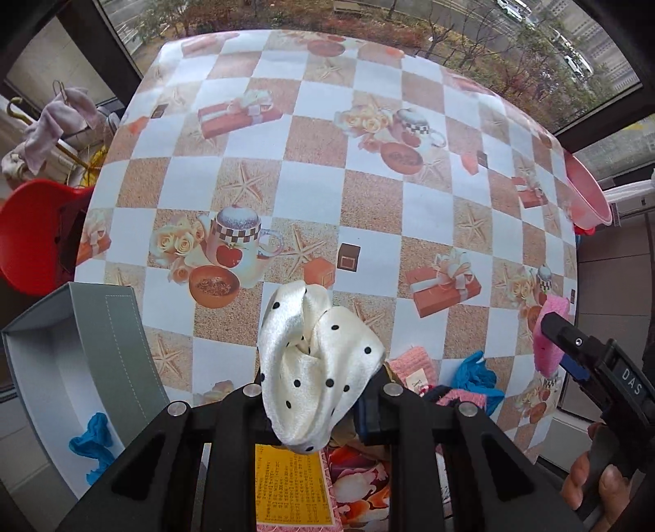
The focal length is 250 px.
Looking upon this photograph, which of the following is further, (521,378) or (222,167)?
(521,378)

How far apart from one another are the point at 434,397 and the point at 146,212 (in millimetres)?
343

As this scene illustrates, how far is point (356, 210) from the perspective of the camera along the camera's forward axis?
24.4 centimetres

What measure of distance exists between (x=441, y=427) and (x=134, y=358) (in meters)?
0.248

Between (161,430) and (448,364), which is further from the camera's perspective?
(448,364)

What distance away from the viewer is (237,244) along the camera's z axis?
231mm

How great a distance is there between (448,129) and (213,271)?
0.338 m

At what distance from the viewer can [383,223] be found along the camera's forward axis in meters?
0.247

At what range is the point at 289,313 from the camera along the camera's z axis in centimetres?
7.9

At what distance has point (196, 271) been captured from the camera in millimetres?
226

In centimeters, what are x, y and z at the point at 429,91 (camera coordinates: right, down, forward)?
(15.3, -26.6, 25.7)

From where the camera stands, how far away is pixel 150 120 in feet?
0.724

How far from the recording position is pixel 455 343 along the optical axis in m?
0.250

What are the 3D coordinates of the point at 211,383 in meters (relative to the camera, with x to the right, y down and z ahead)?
(-0.111, 0.105, 0.222)

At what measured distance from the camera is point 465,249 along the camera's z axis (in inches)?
10.08

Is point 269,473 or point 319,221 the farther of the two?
point 319,221

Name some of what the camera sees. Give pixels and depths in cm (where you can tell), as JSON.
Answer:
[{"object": "grey box", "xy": [82, 360]}, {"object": "checked tablecloth", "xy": [368, 197], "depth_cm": 24.6}, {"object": "red chair", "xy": [37, 233]}]

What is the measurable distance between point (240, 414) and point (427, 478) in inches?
2.11
